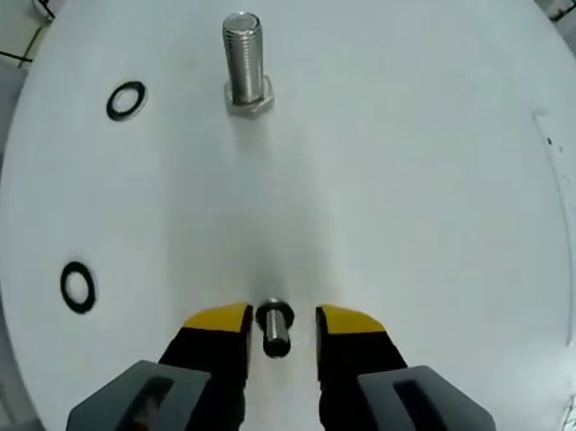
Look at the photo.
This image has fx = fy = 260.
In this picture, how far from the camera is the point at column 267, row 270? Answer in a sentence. It's roughly 14.3 cm from the lens.
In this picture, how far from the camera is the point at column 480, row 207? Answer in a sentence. It's roughly 16.0 cm from the lens.
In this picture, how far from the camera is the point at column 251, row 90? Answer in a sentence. It's roughly 13.8 cm from the lens.
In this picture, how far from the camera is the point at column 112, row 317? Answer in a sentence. It's roughly 12.9 cm from the lens.
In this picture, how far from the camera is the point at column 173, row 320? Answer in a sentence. It's roughly 13.3 cm from the lens.
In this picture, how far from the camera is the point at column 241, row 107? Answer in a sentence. It's roughly 15.0 cm from the lens.
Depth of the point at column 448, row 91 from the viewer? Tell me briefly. About 17.7 cm.
